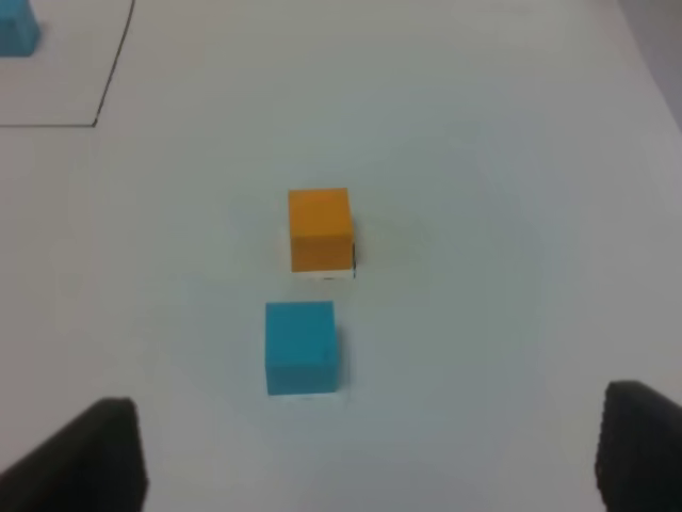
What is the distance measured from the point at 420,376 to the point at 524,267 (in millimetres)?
119

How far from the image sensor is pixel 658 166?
0.531 meters

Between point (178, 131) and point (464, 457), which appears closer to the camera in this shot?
point (464, 457)

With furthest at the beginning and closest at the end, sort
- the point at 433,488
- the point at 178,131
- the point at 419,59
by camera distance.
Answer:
the point at 419,59 > the point at 178,131 > the point at 433,488

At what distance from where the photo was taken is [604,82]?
1.969 ft

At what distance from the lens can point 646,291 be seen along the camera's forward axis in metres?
0.450

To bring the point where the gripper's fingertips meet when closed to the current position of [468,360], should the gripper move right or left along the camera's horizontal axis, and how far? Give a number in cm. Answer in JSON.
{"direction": "right", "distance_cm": 7.6}

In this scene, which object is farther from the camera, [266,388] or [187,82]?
[187,82]

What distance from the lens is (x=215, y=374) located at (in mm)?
388

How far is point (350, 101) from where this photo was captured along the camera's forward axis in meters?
0.558

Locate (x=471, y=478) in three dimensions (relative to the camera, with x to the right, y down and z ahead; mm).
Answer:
(71, 122, 360)

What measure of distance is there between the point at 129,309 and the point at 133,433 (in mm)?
312

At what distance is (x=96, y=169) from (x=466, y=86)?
0.320 metres

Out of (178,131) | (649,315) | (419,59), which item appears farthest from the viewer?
(419,59)

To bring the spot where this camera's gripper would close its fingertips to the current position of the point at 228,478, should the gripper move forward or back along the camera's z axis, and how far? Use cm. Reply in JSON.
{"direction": "forward", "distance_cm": 23.0}

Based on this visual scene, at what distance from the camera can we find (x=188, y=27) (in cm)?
61.0

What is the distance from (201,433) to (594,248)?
30.0cm

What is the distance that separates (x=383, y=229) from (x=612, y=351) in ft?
0.563

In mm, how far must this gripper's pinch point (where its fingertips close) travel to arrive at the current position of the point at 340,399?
269

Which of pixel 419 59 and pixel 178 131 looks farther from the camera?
pixel 419 59

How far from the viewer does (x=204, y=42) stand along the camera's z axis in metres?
0.597

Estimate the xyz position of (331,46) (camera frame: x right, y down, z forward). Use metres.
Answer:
(-0.011, -0.196, 0.607)

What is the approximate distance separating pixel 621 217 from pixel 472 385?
7.70 inches

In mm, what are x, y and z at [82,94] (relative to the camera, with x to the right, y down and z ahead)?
(-215, -134, 541)

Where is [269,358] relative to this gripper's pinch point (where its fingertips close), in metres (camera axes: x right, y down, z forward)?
(-0.044, 0.026, 0.238)

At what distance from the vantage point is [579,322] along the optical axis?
430mm

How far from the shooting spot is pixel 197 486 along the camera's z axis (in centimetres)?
34.6
